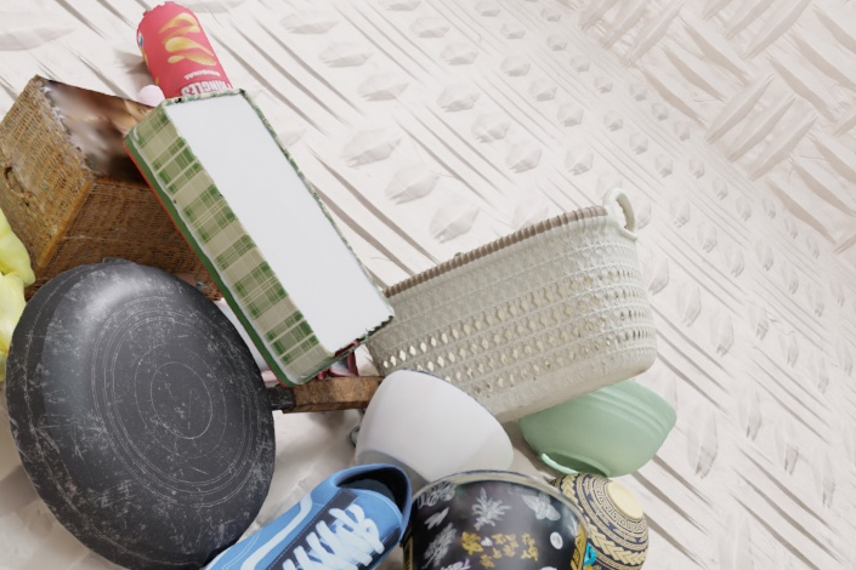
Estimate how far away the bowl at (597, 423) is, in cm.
103.4
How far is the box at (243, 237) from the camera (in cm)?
77.0
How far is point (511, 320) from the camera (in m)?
0.851
